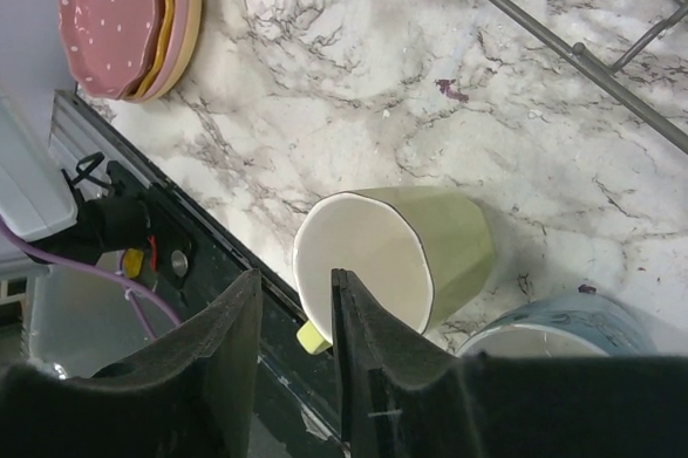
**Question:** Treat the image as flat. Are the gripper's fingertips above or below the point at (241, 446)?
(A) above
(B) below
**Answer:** (A)

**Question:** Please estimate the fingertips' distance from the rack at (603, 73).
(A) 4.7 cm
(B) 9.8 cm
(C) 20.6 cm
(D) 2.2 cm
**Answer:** (C)

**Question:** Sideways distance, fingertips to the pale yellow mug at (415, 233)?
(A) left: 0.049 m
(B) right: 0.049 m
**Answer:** (B)

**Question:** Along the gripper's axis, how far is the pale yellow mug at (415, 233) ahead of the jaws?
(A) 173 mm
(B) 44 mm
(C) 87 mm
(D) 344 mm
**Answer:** (B)

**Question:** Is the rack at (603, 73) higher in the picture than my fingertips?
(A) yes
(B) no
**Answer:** (A)

